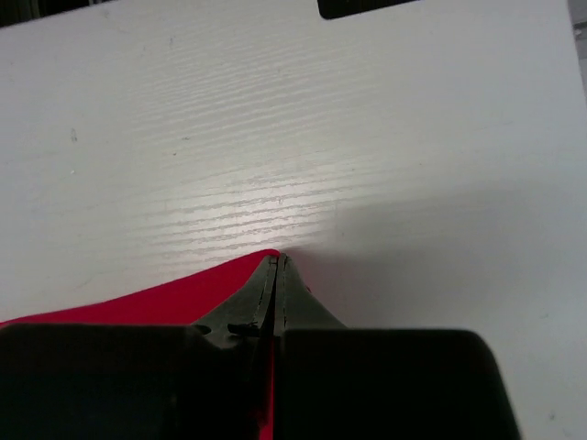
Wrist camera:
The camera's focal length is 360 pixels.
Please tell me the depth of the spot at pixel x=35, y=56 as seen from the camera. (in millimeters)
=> 197 mm
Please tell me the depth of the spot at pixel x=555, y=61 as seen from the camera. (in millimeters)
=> 168 mm
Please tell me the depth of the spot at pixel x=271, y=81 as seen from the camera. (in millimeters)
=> 183 mm
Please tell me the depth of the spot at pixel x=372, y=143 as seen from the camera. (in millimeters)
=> 177 mm
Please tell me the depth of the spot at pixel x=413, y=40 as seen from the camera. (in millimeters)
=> 175 mm
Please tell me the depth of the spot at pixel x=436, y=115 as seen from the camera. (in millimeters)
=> 173 mm
